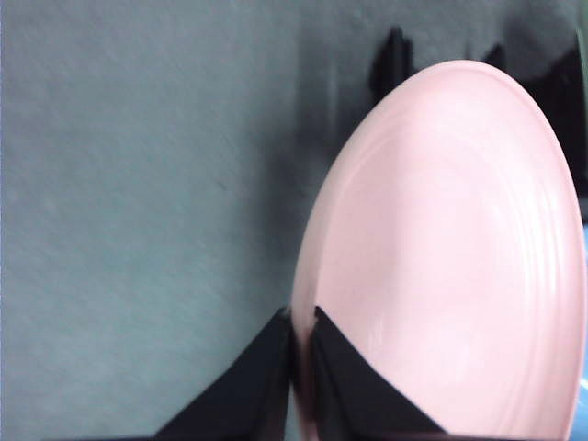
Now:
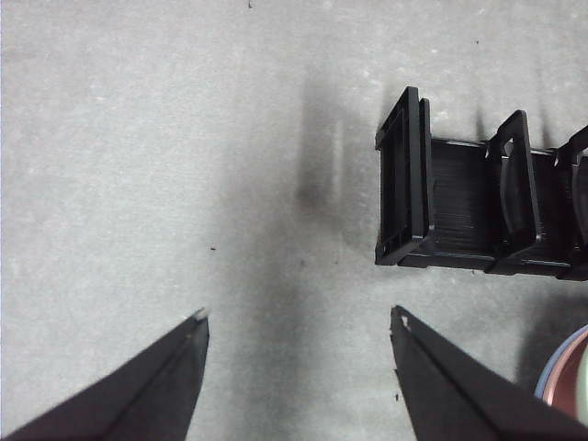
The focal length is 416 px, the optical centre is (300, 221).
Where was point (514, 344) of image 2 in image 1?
hidden
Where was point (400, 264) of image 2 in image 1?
hidden
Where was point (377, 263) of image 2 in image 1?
hidden
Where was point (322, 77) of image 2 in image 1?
[316, 19]
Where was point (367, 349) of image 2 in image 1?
hidden
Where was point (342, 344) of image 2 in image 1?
hidden
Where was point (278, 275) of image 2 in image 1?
[281, 206]
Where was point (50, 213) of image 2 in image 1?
[78, 158]
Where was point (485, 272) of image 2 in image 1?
hidden
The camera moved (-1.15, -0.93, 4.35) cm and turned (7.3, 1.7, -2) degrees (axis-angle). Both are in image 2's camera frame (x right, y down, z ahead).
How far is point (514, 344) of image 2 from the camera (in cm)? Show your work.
In image 1: hidden, so can't triangulate
Estimated depth ≈ 34.5 cm
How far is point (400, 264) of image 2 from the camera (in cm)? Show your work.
In image 1: hidden, so can't triangulate
Estimated depth ≈ 34.8 cm
